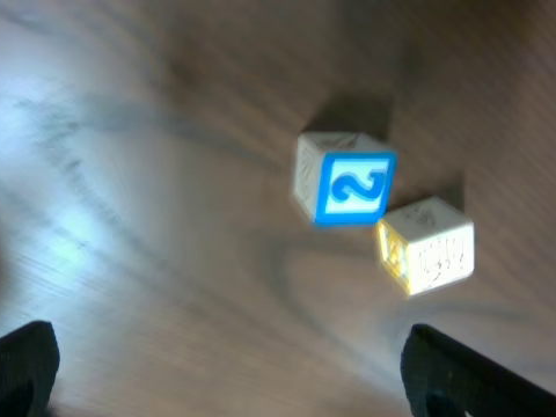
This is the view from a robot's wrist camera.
### Estimate depth: the cube seen at <345, 162>. [cm] Answer in a sentence.
Relative to the camera, the cube seen at <345, 162> sits at a depth of 13.6 cm.

### Which way should you move, and how far in each direction, so you point directly at the cube seen at <345, 162>? [cm] Answer in a sentence.
The sideways and vertical offset from the gripper's axis to the cube seen at <345, 162> is 4.4 cm right and 2.7 cm up.

